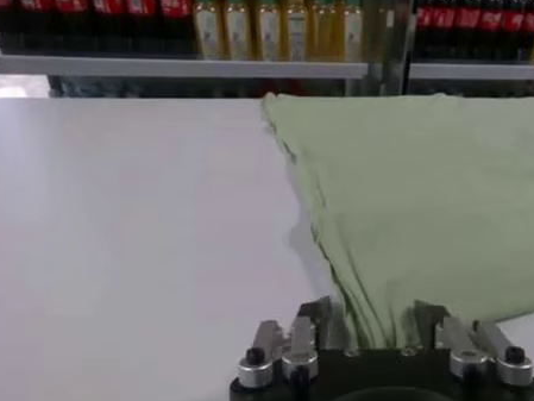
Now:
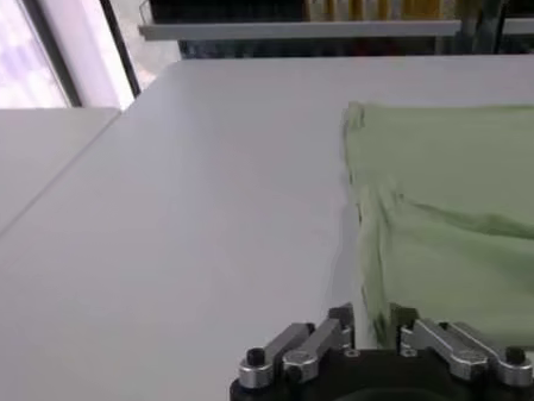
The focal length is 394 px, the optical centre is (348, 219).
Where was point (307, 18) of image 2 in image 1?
[200, 56]
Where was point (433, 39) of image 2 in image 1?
[343, 82]
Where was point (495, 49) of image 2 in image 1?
[403, 93]
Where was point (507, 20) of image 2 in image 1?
[412, 65]
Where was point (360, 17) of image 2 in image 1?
[261, 56]
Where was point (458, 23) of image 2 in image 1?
[365, 66]
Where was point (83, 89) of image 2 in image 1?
out of view
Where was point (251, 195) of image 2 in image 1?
[29, 324]
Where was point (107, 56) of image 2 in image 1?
out of view
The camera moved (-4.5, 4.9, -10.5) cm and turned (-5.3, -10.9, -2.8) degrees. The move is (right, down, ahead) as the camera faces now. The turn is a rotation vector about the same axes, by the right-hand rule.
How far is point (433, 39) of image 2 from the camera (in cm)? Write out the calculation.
In image 1: (343, 82)
Lens distortion: small
Without the rotation = (343, 82) rotated by (5.3, 10.9, 2.8) degrees = (428, 38)
Disparity in x = 428 - 433 = -5 px, too small to triangulate
Estimated depth ≈ 126.0 cm
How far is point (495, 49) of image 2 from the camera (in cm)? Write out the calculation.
In image 1: (403, 93)
Lens distortion: small
Without the rotation = (403, 93) rotated by (5.3, 10.9, 2.8) degrees = (494, 49)
Disparity in x = 494 - 495 = -1 px, too small to triangulate
Estimated depth ≈ 104.4 cm
